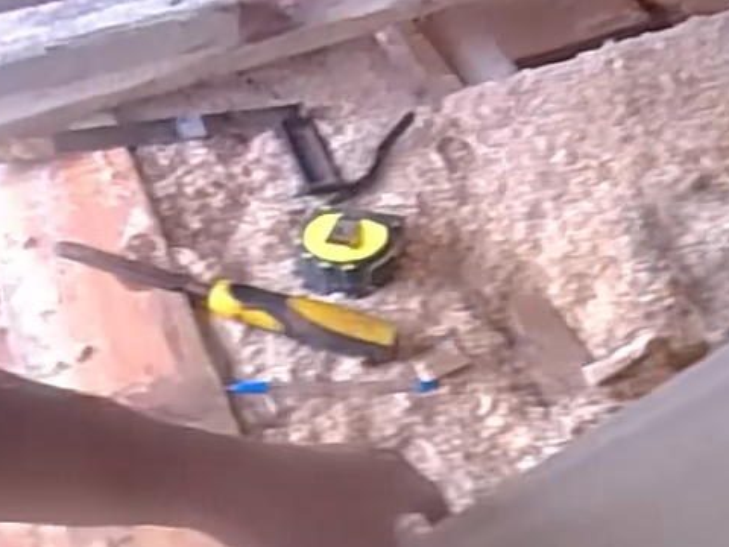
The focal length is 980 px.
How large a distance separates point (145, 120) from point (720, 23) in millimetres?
510

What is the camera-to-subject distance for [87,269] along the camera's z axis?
0.681 metres

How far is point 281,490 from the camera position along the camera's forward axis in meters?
0.417

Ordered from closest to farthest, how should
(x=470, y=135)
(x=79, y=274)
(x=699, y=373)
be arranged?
(x=699, y=373) < (x=79, y=274) < (x=470, y=135)

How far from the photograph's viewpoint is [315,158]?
2.565 feet

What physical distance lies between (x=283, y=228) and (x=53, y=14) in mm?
250

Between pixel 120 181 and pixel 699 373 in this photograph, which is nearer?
pixel 699 373

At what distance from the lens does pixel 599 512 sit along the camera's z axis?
1.515 feet

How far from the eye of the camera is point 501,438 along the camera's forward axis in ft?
2.071

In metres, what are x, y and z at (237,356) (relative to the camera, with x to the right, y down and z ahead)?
(-0.086, 0.057, 0.655)

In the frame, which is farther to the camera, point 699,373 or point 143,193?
point 143,193

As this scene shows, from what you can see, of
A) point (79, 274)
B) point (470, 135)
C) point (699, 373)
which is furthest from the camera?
point (470, 135)

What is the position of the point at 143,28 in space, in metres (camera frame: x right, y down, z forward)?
(-0.173, -0.188, 0.788)

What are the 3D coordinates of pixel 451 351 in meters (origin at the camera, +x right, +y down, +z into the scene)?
(0.059, 0.055, 0.667)

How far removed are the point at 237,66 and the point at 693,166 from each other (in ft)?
1.224

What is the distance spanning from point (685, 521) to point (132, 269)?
0.402m

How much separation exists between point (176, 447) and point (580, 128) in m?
0.513

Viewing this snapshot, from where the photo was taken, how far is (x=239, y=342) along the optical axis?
66.0 cm

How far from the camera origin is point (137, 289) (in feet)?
2.202

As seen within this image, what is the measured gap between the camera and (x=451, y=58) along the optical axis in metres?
0.948

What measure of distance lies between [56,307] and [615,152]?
0.444m

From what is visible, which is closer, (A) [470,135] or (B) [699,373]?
(B) [699,373]

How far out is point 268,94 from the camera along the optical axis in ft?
2.800
